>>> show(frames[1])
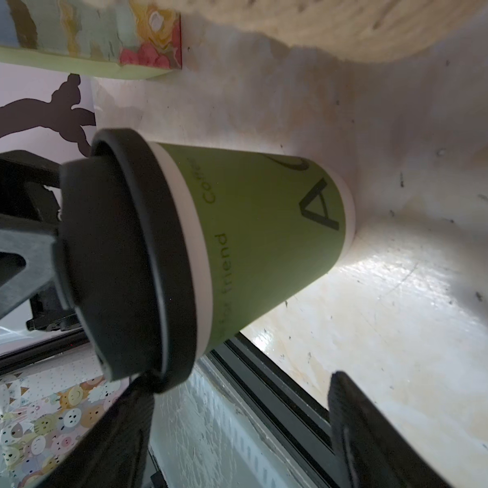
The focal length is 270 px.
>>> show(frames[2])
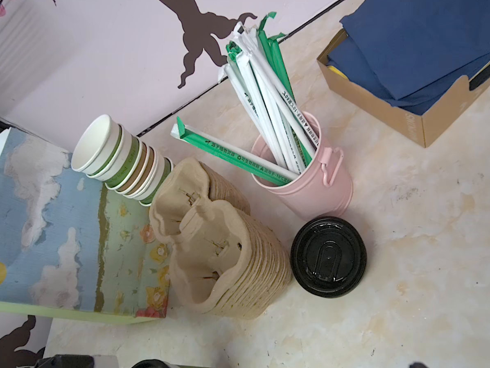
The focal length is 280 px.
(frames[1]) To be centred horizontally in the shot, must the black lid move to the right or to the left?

Right

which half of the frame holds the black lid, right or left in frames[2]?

Right

